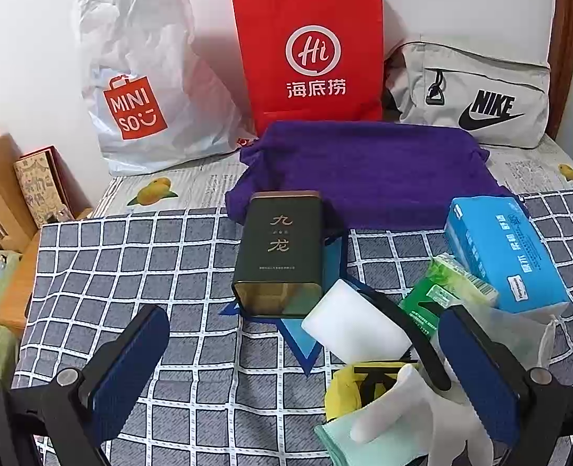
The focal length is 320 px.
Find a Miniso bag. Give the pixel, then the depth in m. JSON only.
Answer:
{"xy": [136, 71], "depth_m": 0.371}

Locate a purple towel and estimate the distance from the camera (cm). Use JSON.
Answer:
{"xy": [363, 171], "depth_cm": 45.8}

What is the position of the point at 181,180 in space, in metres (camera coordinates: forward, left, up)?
(0.495, 0.169, 0.082)

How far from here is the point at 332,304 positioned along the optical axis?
24.6 centimetres

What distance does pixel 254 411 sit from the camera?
0.795ft

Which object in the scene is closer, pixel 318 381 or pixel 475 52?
pixel 318 381

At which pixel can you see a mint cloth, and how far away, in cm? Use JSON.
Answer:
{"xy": [358, 454], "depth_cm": 18.2}

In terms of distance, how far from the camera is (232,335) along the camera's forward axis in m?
0.295

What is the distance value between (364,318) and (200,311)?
17.3 cm

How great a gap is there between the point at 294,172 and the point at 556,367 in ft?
1.396

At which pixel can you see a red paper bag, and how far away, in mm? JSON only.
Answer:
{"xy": [310, 55], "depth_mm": 446}

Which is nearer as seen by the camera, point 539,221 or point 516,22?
point 539,221

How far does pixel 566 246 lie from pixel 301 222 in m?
0.362

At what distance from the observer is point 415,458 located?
0.601 ft

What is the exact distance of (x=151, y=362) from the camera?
0.302 ft

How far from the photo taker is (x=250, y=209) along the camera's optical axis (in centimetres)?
33.6

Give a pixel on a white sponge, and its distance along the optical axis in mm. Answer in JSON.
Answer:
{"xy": [354, 325], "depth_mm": 241}

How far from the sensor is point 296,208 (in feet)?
1.076

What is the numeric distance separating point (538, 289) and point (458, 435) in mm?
155

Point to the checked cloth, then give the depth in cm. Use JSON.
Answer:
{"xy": [142, 271], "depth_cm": 36.5}

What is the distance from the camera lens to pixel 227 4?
0.481m

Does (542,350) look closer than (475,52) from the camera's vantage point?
Yes

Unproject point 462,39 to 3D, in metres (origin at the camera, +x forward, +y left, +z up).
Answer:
(0.436, -0.312, 0.344)
